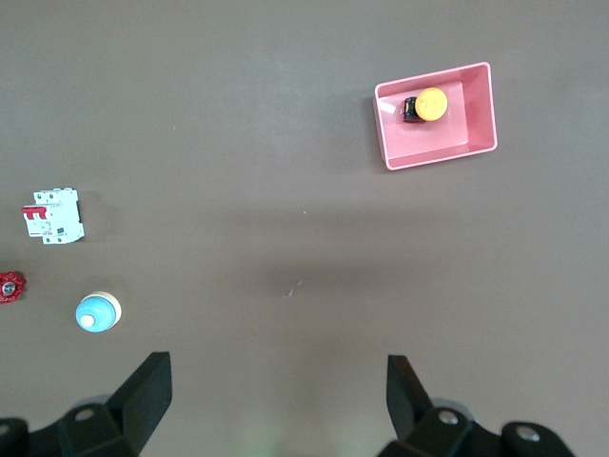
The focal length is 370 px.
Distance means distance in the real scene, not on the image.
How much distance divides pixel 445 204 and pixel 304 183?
0.219 metres

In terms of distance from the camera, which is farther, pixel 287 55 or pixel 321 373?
pixel 321 373

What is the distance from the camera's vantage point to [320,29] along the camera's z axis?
51.1 centimetres

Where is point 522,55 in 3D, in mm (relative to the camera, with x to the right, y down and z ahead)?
(303, -245, 512)

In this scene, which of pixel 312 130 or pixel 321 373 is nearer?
pixel 312 130

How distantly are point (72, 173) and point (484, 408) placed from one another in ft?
2.569

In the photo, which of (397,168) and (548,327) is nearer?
(397,168)

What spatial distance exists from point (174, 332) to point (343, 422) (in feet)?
1.094

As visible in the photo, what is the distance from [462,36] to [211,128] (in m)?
0.379

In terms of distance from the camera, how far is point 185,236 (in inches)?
22.82

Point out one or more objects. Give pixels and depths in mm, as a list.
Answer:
- yellow button (431, 103): 452 mm
- pink box (442, 156): 498 mm

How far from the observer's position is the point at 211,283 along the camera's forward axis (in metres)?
0.596

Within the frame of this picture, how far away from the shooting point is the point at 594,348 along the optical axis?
60.7 cm

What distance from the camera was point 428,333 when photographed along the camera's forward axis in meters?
0.608

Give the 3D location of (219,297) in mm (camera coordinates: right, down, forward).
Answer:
(-143, 110, 602)

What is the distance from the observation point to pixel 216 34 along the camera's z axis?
0.515 m

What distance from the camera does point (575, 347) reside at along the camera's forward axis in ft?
1.992

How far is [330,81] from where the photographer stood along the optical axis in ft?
1.726
